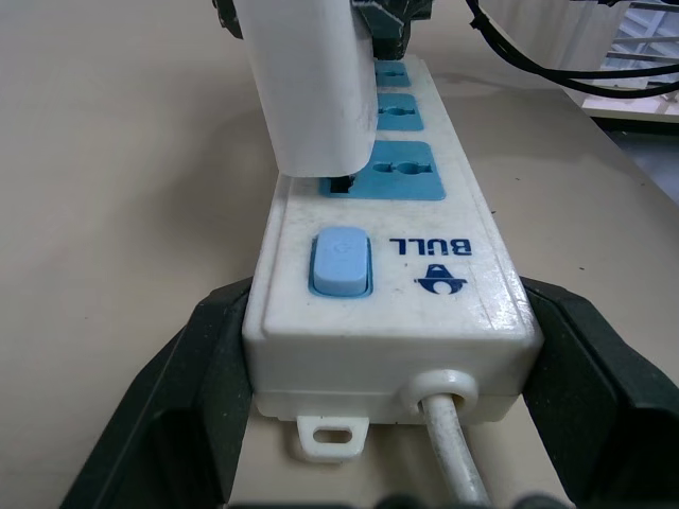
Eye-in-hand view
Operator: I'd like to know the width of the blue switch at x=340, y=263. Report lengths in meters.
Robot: 0.013m
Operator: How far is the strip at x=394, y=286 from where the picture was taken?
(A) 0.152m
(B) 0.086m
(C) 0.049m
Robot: (B)
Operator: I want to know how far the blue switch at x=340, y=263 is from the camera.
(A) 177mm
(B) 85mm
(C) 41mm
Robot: (B)
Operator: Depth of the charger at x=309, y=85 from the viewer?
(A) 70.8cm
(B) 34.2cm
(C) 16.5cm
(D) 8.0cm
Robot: (D)
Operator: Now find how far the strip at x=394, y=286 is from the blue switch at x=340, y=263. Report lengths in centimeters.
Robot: 1.2cm
